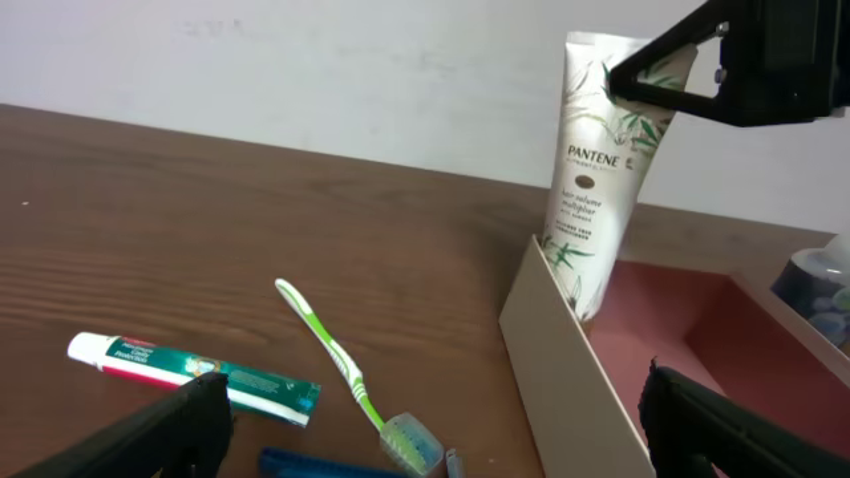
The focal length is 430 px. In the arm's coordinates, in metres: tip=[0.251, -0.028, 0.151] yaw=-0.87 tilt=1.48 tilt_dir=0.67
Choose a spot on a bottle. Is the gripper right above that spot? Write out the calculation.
Bottle: pixel (813, 283)
Spot straight below the gripper: below the picture
Gap right in the picture ≈ 0.365 m
Gap up in the picture ≈ 0.235 m
Picture right, in the arm's axes = (cos(yaw), sin(yaw)) = (cos(-0.87), sin(-0.87)) = (0.645, -0.764)
Picture up, in the arm's axes = (-sin(yaw), cos(yaw)) = (0.764, 0.645)
Move = gap right · picture right + gap up · picture up = 0.365 · (0.645, -0.764) + 0.235 · (0.764, 0.645) = (0.415, -0.127) m
New position = tip + move = (0.251, -0.028) + (0.415, -0.127) = (0.666, -0.155) m
Distance to move = √(0.415² + (-0.127)²) = 0.434 m
Lined up (within 0.02 m)? 0.434 ≥ 0.02, so no
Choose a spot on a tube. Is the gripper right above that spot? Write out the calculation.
Tube: pixel (612, 130)
Spot straight below the gripper: below the picture
Gap right in the picture ≈ 0.108 m
Gap up in the picture ≈ 0.188 m
Picture right, in the arm's axes = (cos(yaw), sin(yaw)) = (cos(-0.87), sin(-0.87)) = (0.645, -0.764)
Picture up, in the arm's axes = (-sin(yaw), cos(yaw)) = (0.764, 0.645)
Move = gap right · picture right + gap up · picture up = 0.108 · (0.645, -0.764) + 0.188 · (0.764, 0.645) = (0.213, 0.039) m
New position = tip + move = (0.251, -0.028) + (0.213, 0.039) = (0.464, 0.011) m
Distance to move = √(0.213² + 0.039²) = 0.217 m
Lined up (within 0.02 m)? 0.217 ≥ 0.02, so no
